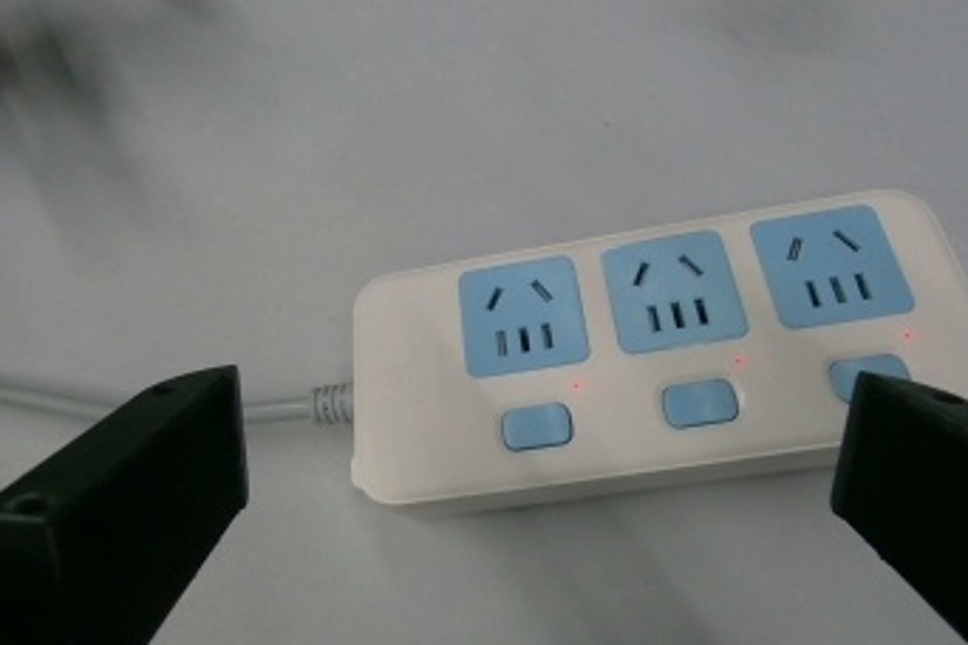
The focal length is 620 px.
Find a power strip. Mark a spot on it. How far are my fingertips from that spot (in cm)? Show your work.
Where the fingertips would meet: at (523, 375), depth: about 11.2 cm
Power strip: at (641, 360), depth: about 16.4 cm
Forward = object depth - fingertip depth = 16.4 - 11.2 = 5.2 cm
Right of the fingertips: about 3.5 cm
Down from the fingertips: about -0.1 cm
Distance = sqrt(forward^2 + right^2 + down^2) = sqrt(5.2^2 + 3.5^2 + (-0.1)^2) = 6.3 cm
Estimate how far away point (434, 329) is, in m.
0.179
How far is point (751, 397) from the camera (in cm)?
15.5
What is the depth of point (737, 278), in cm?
16.8
